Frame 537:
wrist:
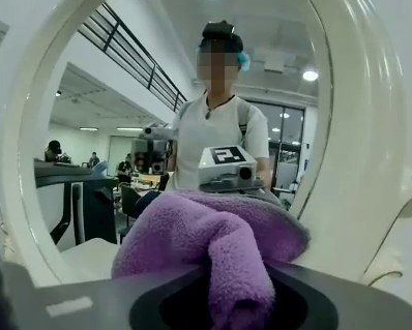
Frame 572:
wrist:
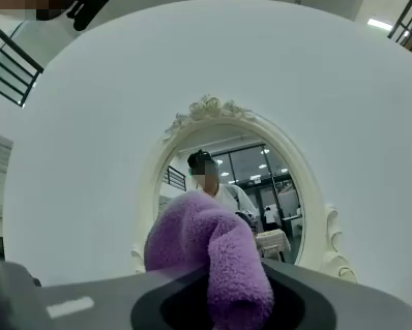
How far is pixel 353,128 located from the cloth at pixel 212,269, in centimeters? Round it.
roughly 61 cm

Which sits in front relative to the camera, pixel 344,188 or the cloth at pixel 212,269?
the cloth at pixel 212,269

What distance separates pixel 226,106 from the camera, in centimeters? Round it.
roughly 48 cm

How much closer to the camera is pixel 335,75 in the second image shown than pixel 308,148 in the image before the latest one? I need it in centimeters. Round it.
498 cm

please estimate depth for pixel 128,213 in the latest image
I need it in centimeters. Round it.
roughly 47 cm

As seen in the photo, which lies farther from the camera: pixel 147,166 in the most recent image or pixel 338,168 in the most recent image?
pixel 147,166 in the most recent image

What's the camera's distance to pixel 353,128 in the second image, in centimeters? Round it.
roughly 38 cm

